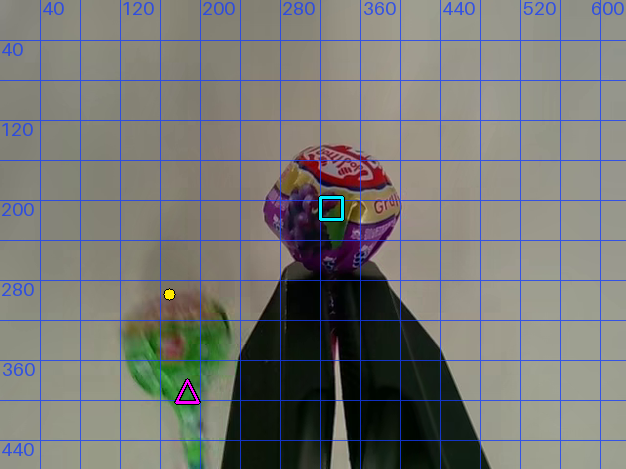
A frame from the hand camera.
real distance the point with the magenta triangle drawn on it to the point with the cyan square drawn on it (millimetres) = 81
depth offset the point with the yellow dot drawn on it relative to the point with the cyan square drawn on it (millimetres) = 49
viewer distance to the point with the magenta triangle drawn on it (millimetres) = 120
